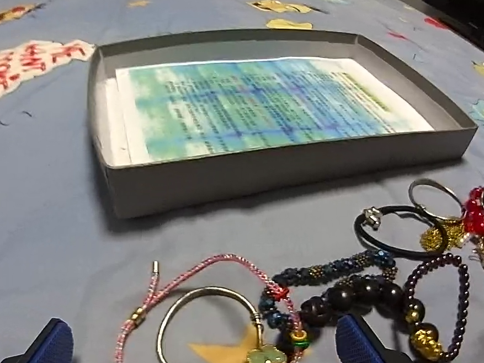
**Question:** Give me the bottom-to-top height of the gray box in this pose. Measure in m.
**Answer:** It stands 0.036m high.

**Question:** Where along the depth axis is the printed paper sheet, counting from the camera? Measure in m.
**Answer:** Somewhere near 0.252m.

